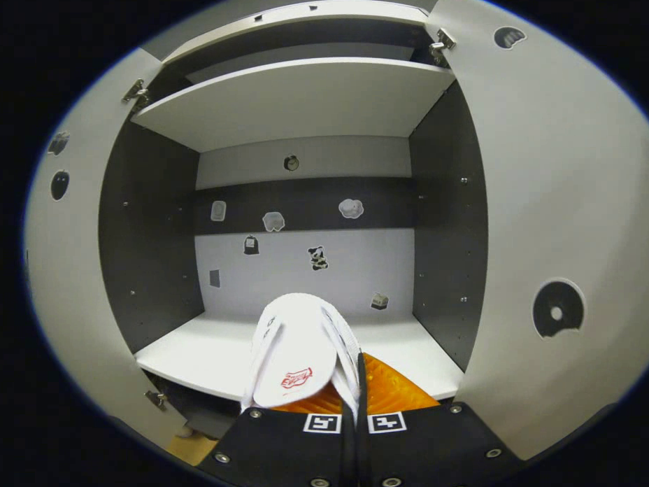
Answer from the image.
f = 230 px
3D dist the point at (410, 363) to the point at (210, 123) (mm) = 571
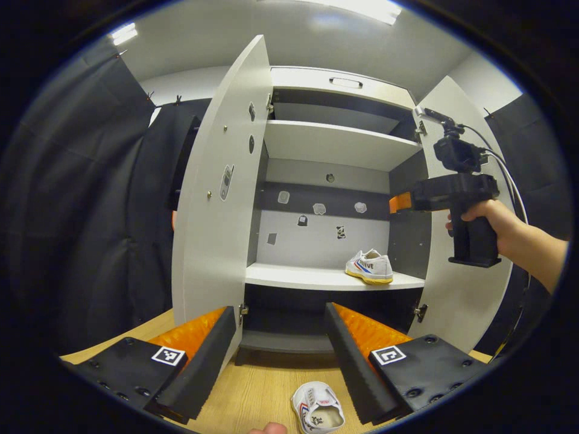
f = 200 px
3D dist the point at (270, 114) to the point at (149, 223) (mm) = 827
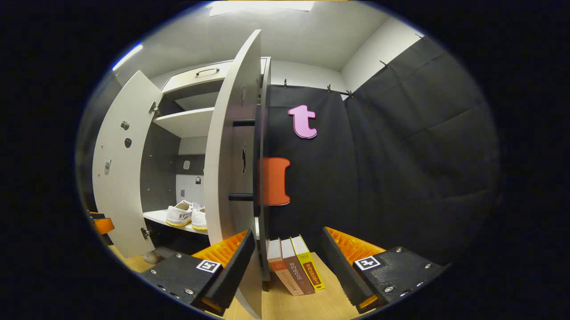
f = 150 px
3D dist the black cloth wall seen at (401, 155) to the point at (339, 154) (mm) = 401
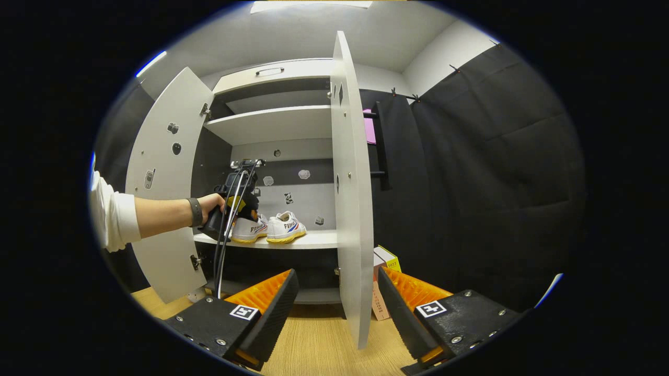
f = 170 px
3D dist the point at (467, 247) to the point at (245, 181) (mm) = 994
